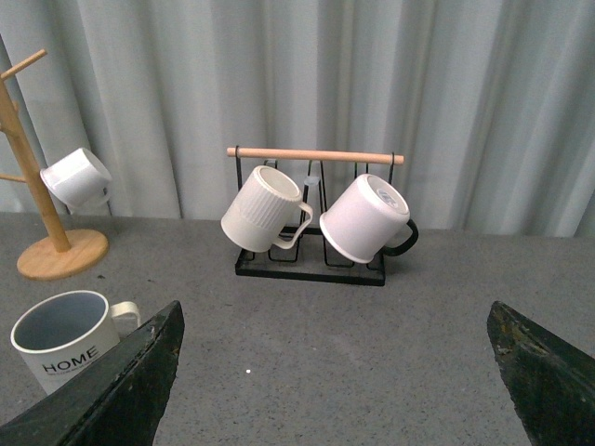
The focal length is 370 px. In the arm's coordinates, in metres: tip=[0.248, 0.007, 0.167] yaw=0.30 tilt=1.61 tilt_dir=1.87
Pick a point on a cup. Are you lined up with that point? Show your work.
Cup: at (65, 349)
Where the gripper would land if it went straight down: below the picture
Gap right in the picture ≈ -0.218 m
Gap up in the picture ≈ 0.157 m
Picture right, in the arm's axes = (cos(yaw), sin(yaw)) = (cos(0.30), sin(0.30)) = (0.955, 0.296)
Picture up, in the arm's axes = (-sin(yaw), cos(yaw)) = (-0.296, 0.955)
Move = gap right × picture right + gap up × picture up = -0.218 × (0.955, 0.296) + 0.157 × (-0.296, 0.955) = (-0.255, 0.085) m
New position = tip + move = (0.248, 0.007) + (-0.255, 0.085) = (-0.007, 0.092) m
Length of the move = √((-0.255)² + 0.085²) = 0.269 m
Lined up (within 0.02 m)? 0.269 ≥ 0.02, so no
